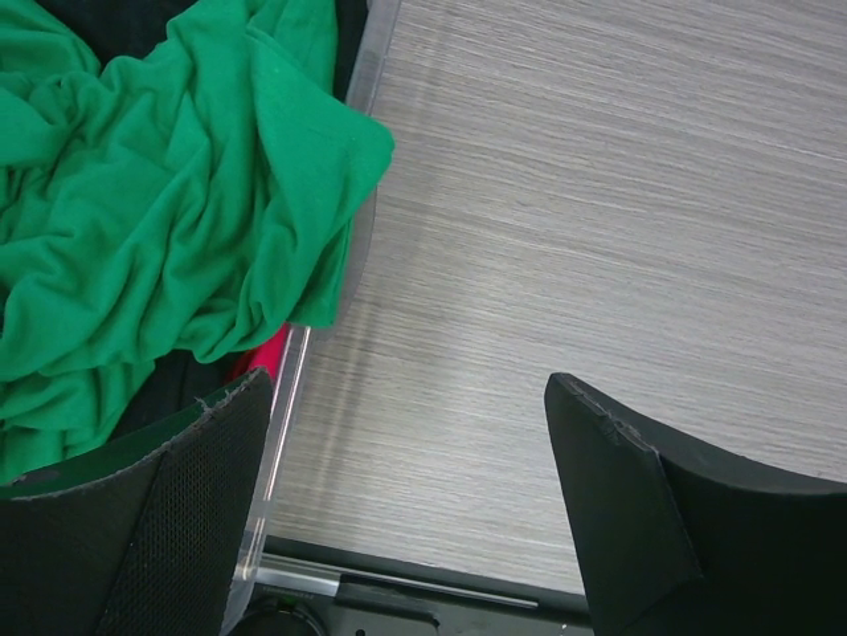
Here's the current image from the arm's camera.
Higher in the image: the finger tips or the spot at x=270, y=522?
the finger tips

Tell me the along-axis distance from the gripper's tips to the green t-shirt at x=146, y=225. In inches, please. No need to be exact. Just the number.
4

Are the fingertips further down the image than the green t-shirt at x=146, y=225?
yes

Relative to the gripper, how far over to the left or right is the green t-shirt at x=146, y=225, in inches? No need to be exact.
5 to the left

